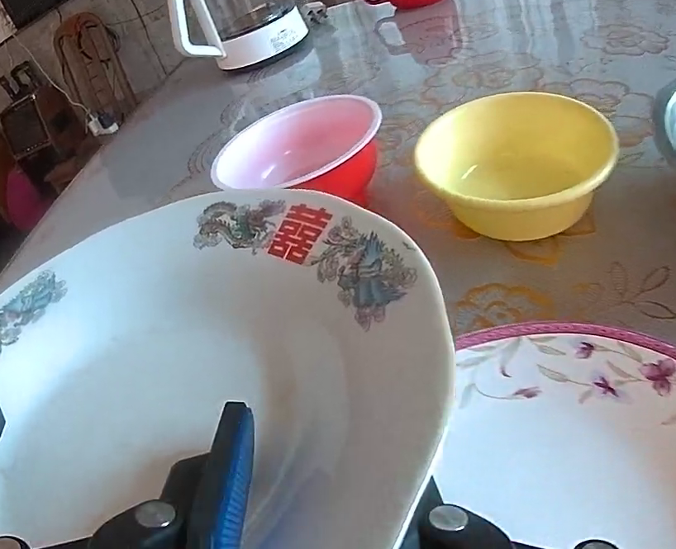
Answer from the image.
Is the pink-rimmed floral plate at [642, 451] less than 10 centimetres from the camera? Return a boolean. false
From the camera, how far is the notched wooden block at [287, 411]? There isn't a notched wooden block in this view.
